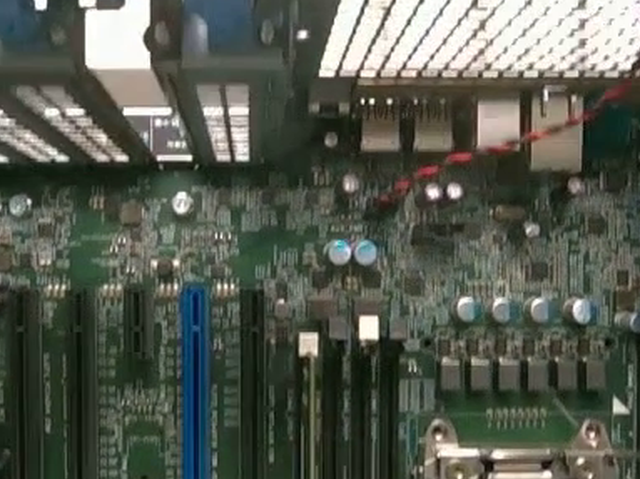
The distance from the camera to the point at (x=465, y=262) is 24 centimetres.
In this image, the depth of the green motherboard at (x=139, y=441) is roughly 23 centimetres.
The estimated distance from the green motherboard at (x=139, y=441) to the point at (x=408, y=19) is 16 centimetres.
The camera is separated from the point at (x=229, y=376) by 23 centimetres.
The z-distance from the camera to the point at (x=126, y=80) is 14 centimetres.
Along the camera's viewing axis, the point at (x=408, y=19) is 17 centimetres out.
